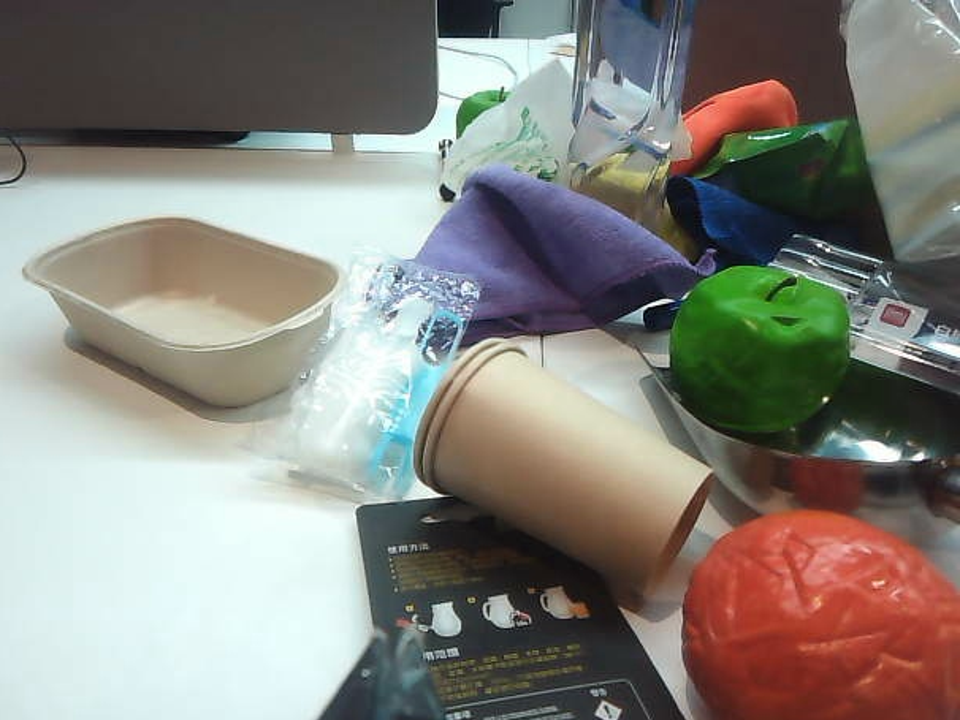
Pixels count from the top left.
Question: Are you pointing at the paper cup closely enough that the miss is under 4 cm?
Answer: No.

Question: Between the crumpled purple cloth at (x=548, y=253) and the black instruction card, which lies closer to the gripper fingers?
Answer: The black instruction card.

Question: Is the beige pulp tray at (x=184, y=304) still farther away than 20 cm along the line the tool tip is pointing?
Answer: Yes.

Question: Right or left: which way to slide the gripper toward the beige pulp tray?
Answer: Left.

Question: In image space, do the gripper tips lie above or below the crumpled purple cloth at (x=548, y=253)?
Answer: Below.

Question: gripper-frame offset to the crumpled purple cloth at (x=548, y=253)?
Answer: Right by 5.7 cm / down by 6.7 cm / forward by 36.3 cm.

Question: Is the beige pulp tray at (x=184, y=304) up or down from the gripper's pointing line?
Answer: Down.

